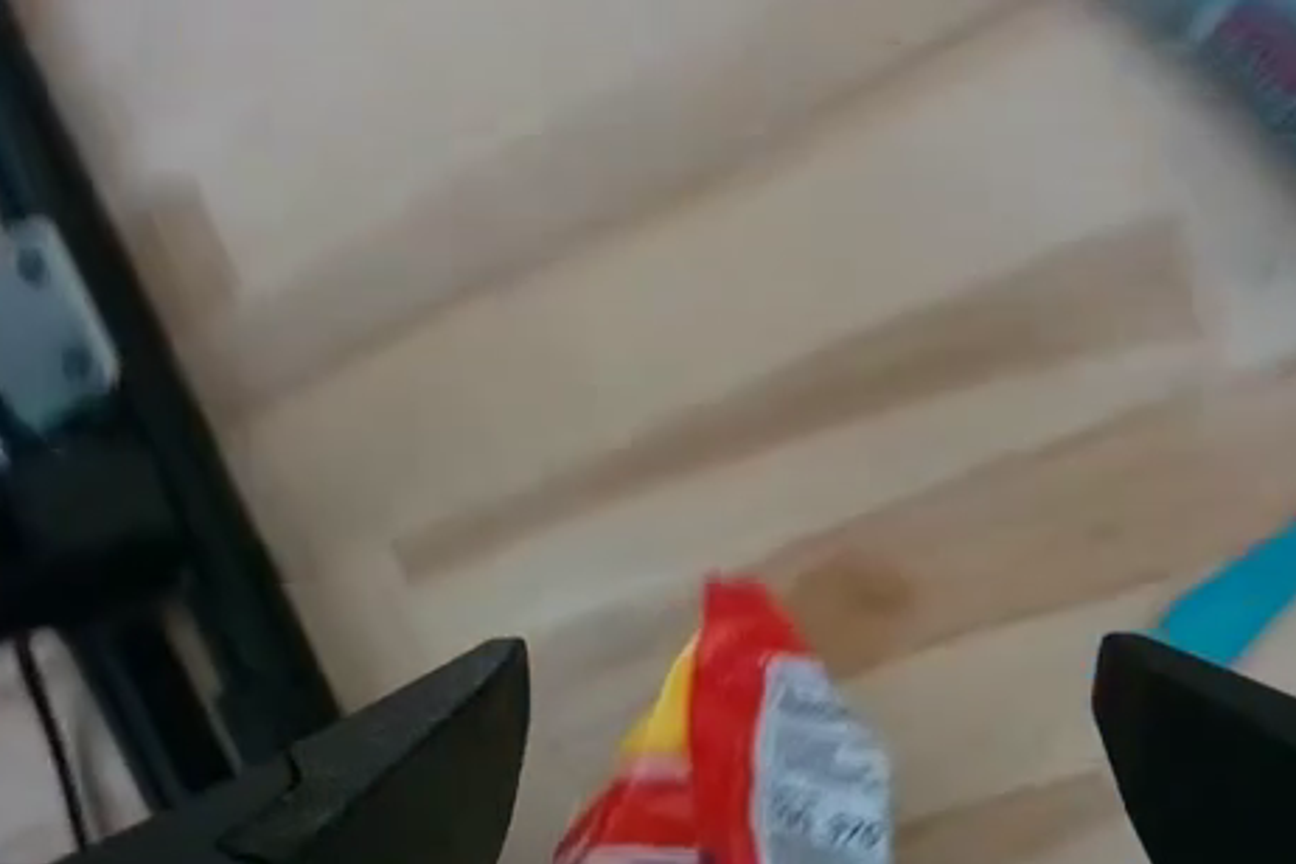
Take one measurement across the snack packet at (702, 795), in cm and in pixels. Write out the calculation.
Physical size ≈ 6.9 cm
Edges: (598, 795), (887, 795)
Apparent size = 887 − 598 = 289 px
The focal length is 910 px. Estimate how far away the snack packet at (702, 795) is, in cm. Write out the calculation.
Distance = focal length × physical size / apparent size = 910 × 6.9 / 289 = 21.7 cm
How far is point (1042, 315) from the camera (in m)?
0.234
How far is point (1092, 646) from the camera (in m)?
0.251
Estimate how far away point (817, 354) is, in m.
0.250
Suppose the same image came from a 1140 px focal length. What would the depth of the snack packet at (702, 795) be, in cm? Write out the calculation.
Distance = focal length × physical size / apparent size = 1140 × 6.9 / 289 = 27.2 cm
